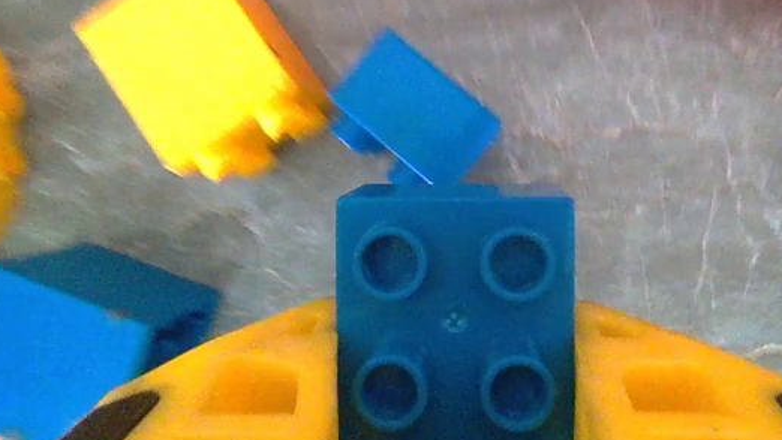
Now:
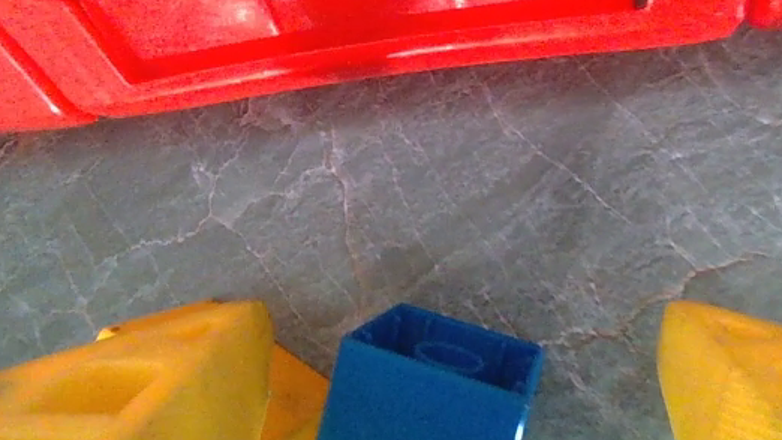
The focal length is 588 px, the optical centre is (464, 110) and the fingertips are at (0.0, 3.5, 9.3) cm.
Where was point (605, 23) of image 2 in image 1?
out of view
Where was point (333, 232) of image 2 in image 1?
out of view
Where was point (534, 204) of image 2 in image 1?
[543, 27]
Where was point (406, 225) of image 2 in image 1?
[439, 0]
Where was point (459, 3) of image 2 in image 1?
out of view
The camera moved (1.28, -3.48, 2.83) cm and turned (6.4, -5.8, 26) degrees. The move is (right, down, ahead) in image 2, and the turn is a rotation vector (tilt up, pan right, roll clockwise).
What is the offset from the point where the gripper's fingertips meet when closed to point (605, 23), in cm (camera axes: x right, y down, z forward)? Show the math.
Match in image 1: out of view, so can't triangulate
Depth ~ 9.2 cm
Right of the camera = (x - centre x) * depth / focal length = (605 - 464) * 9.2 / 588 = 2.2 cm
Down from the camera = (y - centre y) * depth / focal length = (23 - 110) * 9.2 / 588 = -1.4 cm
Offset = (right, down, depth) - fingertips = (2.2, -1.4, 9.2) - (0.0, 3.5, 9.3) = (2.2, -4.9, -0.1) cm
Would the fingertips close on that exact spot? no
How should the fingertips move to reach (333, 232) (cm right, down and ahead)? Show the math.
Match in image 1: out of view, so can't triangulate
Depth ~ 13.0 cm
Right of the camera = (x - centre x) * depth / focal length = (333 - 464) * 13.0 / 588 = -2.9 cm
Down from the camera = (y - centre y) * depth / focal length = (232 - 110) * 13.0 / 588 = 2.7 cm
Offset = (right, down, depth) - fingertips = (-2.9, 2.7, 13.0) - (0.0, 3.5, 9.3) = (-2.9, -0.8, 3.7) cm
Would the fingertips close on that exact spot? no
